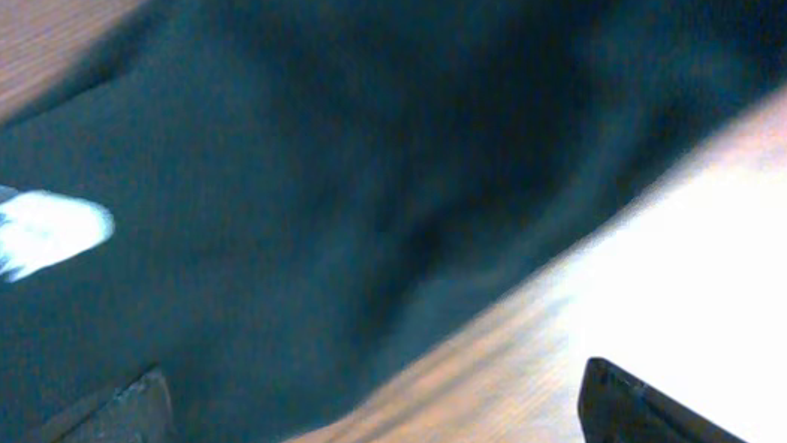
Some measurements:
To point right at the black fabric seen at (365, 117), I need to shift 0.2 in left and 0.6 in up.
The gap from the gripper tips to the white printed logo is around 6.2 in.
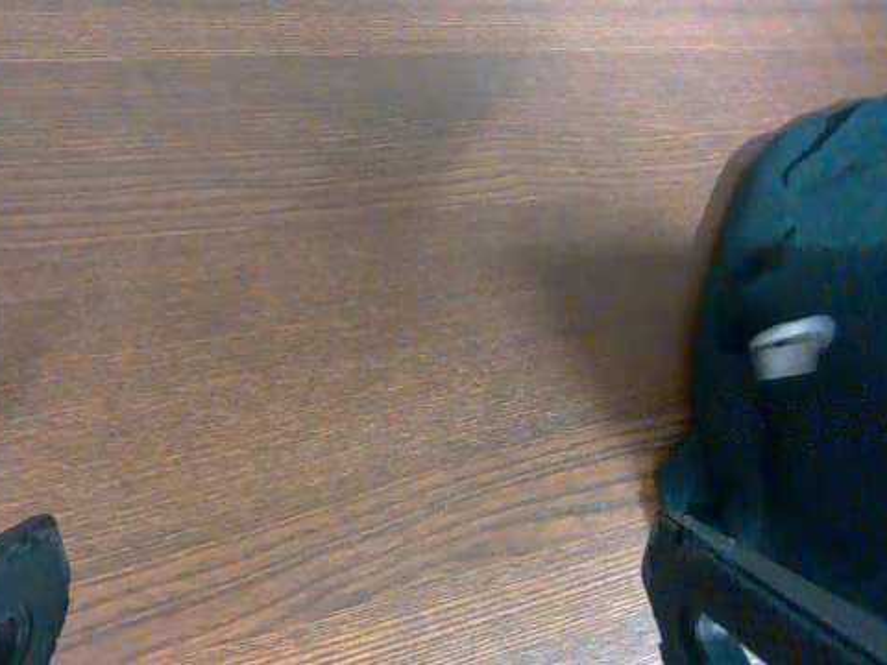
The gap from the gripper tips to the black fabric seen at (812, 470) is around 10.9 in.
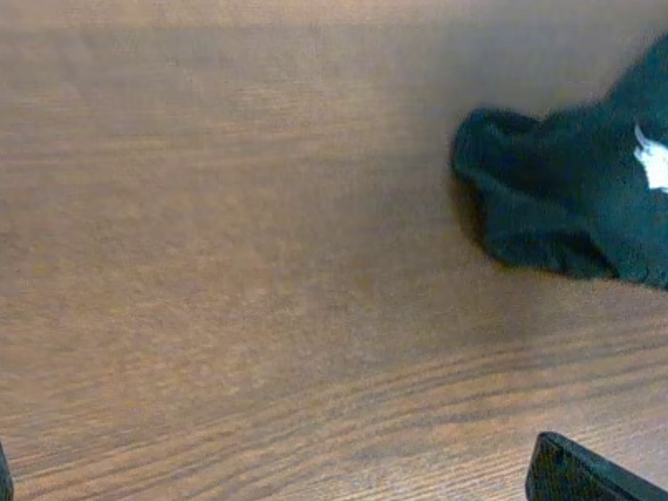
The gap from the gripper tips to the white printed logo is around 14.0 in.
